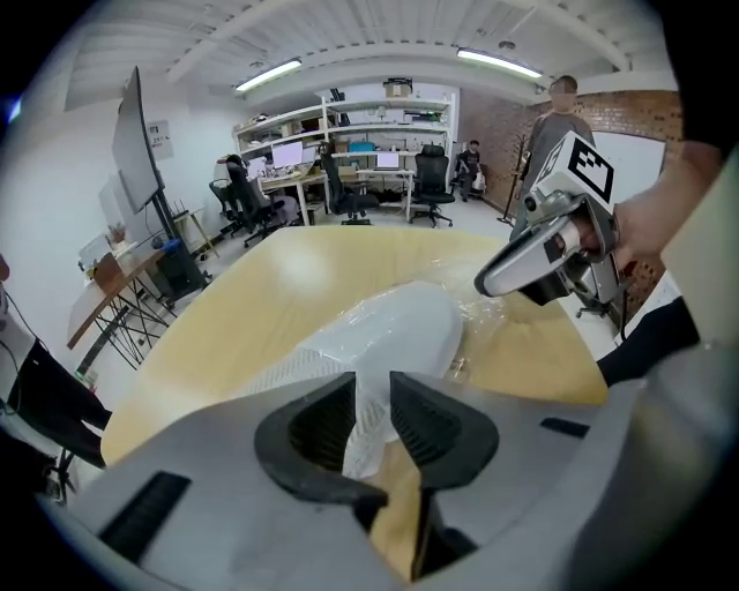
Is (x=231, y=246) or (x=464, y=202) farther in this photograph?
(x=464, y=202)

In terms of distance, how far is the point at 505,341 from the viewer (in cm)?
16.5

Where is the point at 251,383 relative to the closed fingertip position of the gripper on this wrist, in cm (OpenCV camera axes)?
(-12.5, 4.0, 2.7)

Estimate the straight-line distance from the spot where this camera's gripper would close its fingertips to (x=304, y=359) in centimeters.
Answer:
8.9

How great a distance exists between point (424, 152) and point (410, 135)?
1468 millimetres

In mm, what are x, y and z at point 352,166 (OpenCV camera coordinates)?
(-297, -1948, 2448)

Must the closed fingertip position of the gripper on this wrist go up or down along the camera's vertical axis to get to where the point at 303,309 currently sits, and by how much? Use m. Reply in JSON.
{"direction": "up", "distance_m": 0.026}

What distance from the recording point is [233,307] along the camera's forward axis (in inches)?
8.58

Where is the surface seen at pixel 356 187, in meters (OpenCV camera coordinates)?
(-0.162, -1.084, 1.714)

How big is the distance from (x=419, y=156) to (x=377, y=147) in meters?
0.966

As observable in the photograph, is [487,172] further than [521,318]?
Yes

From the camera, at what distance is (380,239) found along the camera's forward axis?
0.365 m

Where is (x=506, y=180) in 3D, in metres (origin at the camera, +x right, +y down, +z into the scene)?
(3.094, -2.477, 3.017)

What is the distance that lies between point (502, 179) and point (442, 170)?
2394 mm

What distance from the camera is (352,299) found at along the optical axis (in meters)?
0.226

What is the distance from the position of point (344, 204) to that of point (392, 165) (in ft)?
3.733

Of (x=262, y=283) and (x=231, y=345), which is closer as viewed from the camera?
(x=231, y=345)

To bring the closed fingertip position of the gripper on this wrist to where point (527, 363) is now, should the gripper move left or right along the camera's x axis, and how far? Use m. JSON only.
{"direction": "right", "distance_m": 0.158}

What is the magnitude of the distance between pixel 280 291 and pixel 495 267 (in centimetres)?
27.3

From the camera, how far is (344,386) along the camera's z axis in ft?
0.283

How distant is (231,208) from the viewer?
6.697ft

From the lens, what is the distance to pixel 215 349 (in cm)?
16.3

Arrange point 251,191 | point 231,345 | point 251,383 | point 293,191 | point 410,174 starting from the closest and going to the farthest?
point 251,383 → point 231,345 → point 251,191 → point 410,174 → point 293,191

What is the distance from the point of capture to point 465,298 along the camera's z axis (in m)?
0.219

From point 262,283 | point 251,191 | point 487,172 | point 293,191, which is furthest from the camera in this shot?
point 487,172

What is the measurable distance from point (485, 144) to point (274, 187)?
540.2cm

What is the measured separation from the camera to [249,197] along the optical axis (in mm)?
1710
